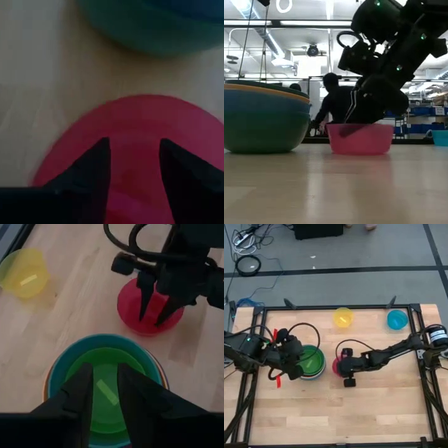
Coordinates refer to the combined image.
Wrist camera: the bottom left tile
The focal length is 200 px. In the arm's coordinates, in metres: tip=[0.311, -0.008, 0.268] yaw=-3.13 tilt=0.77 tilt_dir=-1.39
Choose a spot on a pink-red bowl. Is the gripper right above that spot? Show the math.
Pink-red bowl: pixel (133, 308)
Where the gripper would land: (120, 408)
Offset right in the image ≈ 0.038 m
Offset up in the image ≈ 0.190 m
Image right, in the arm's axes = (cos(yaw), sin(yaw)) = (cos(-3.13), sin(-3.13)) = (-1.000, -0.012)
Image up, in the arm's axes = (-sin(yaw), cos(yaw)) = (0.012, -1.000)
Move = offset right × image right + offset up × image up = 0.038 × (-1.000, -0.012) + 0.190 × (0.012, -1.000) = (-0.036, -0.190) m
Target = tip + move = (0.311, -0.008) + (-0.036, -0.190) = (0.275, -0.198) m
Length of the move = √((-0.036)² + (-0.190)²) = 0.193 m
Lined up (within 0.02 m)? 0.193 ≥ 0.02, so no
